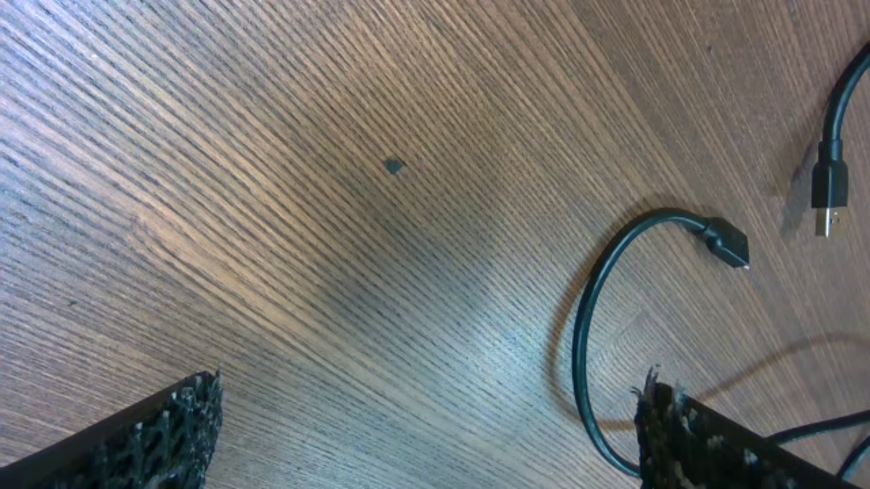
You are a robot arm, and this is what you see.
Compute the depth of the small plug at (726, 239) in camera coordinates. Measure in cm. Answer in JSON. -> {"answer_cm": 18}
